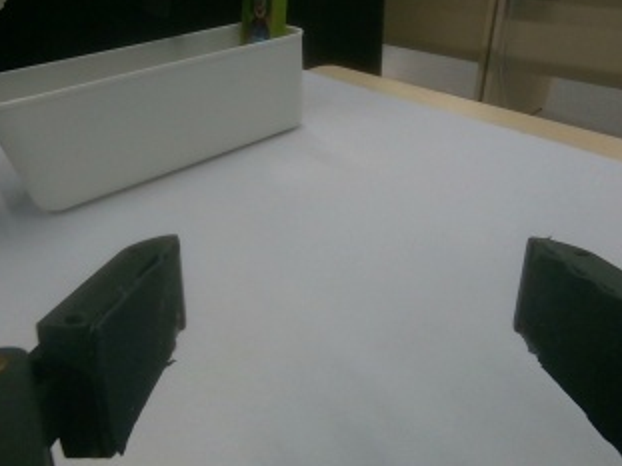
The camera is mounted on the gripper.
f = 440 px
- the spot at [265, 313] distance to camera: 252 mm
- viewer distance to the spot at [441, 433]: 188 mm
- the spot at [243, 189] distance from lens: 367 mm
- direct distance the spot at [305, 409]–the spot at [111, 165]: 262 mm
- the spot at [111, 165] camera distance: 355 mm
